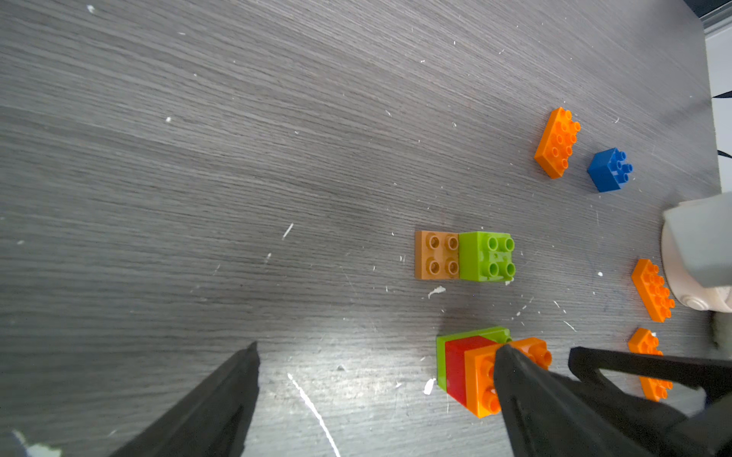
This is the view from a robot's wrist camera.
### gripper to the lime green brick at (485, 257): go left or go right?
right

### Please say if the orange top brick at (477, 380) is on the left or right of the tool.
right

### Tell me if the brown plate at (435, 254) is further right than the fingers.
yes

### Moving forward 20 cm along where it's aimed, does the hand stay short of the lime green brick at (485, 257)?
no

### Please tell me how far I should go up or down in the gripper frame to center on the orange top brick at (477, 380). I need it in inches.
down by 2.3 in

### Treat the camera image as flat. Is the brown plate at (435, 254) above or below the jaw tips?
above

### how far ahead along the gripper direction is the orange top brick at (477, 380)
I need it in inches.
1.2 in

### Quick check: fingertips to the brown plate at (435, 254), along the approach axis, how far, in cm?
8.9 cm

